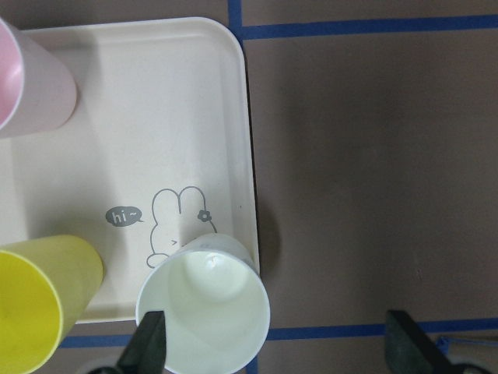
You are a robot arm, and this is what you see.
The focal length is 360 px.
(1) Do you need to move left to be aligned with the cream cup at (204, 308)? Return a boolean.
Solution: true
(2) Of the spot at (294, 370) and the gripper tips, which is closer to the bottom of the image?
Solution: the spot at (294, 370)
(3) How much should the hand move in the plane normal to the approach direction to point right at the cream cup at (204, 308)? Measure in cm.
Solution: left by 5.0 centimetres / down by 4.9 centimetres
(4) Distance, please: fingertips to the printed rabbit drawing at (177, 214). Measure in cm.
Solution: 14.9 centimetres
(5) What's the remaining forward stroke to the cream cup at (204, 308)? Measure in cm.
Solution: 11.6 centimetres
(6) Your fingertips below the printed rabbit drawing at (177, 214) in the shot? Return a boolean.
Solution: true
